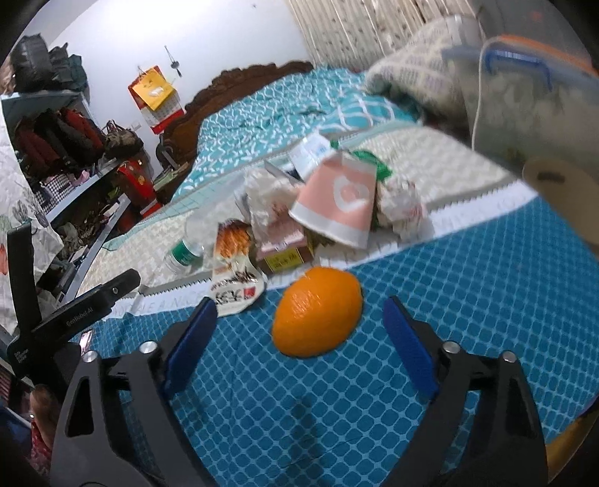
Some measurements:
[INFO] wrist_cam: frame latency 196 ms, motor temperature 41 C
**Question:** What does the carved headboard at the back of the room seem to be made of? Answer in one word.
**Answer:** Wood

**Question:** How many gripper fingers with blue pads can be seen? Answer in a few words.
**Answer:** Two gripper fingers.

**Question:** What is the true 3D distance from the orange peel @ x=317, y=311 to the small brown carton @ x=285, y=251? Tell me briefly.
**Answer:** Looks like 8.7 centimeters.

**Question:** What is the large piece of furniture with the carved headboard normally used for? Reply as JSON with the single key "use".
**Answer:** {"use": "sleeping"}

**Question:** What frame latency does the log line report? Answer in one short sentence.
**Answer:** The frame latency is 196 ms.

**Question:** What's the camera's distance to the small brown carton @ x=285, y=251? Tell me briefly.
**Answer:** 24.2 centimeters or so.

